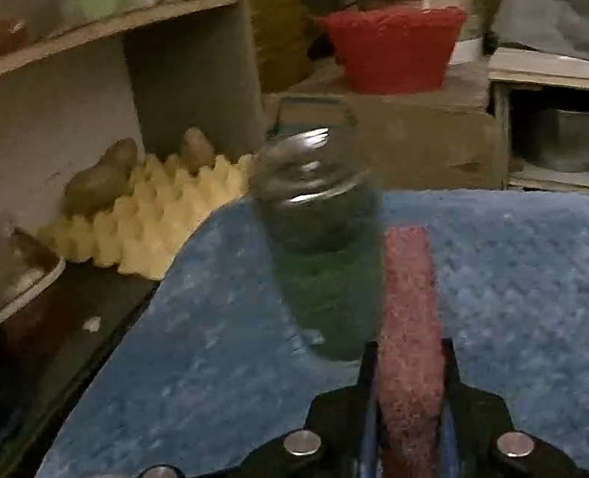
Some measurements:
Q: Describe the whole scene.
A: A gripper is over a surface covered with a blue cloth, with a reddish bar between its jaws and a greenish see-through container nearby. To the left, a bumpy yellow tray sits by some brown lumpy objects under a shelf. Behind the cloth are a red container on a brown box and a metal pot on a shelf.
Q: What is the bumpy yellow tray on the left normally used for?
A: Holding eggs
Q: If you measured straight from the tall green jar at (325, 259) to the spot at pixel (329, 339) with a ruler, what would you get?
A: Approx. 5.6cm
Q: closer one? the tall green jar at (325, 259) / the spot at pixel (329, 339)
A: The tall green jar at (325, 259)
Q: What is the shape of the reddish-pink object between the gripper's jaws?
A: A long, narrow bar
